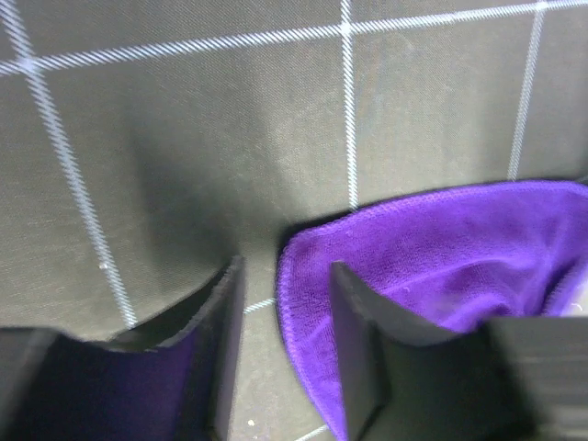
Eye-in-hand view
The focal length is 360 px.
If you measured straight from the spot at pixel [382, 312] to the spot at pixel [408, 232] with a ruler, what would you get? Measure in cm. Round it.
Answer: 10 cm
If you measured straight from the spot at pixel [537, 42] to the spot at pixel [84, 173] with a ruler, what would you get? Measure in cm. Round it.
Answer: 21 cm
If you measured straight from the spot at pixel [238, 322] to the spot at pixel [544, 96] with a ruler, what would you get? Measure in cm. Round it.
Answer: 20 cm
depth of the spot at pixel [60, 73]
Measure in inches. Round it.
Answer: 4 in
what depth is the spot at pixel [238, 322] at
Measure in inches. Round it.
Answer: 5 in
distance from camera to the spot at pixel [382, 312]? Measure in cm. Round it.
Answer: 9 cm
